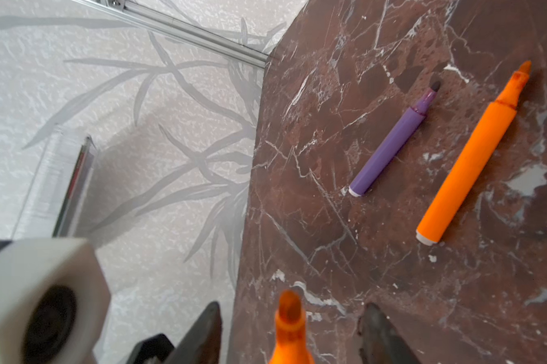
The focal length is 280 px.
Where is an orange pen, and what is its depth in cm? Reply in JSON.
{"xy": [501, 112], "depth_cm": 16.6}
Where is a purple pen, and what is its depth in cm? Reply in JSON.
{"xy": [414, 115], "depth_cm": 22.6}
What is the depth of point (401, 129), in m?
0.235
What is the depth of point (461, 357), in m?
0.171
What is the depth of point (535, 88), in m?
0.162
